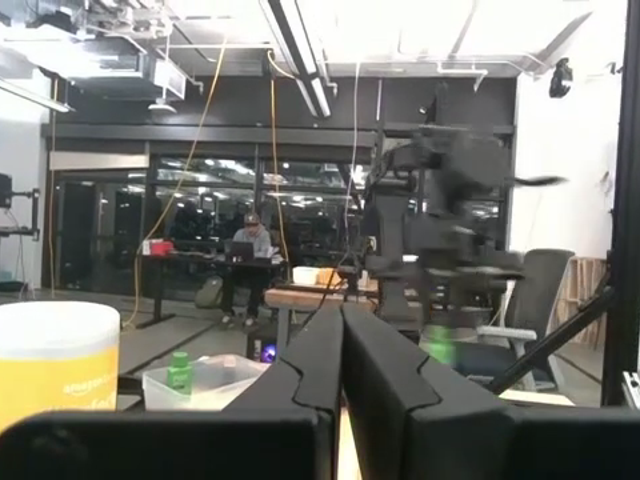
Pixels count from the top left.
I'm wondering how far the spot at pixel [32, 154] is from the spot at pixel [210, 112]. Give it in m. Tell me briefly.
2.18 metres or so.
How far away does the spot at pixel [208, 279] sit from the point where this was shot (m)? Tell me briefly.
4.76 metres or so.
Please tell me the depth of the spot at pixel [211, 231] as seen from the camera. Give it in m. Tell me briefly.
4.95 metres, roughly.
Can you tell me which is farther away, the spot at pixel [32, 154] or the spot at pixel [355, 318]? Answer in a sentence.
That's the spot at pixel [32, 154].
